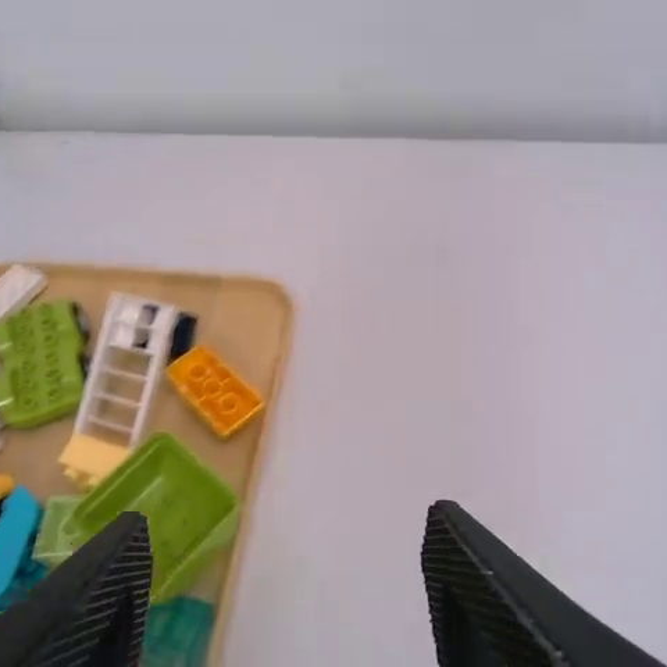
Lining my fingers up with the small orange brick takes a sideways move of 4.4 centimetres left.
In the gripper's forward direction, the gap from the tips to the small orange brick measures 21.9 centimetres.
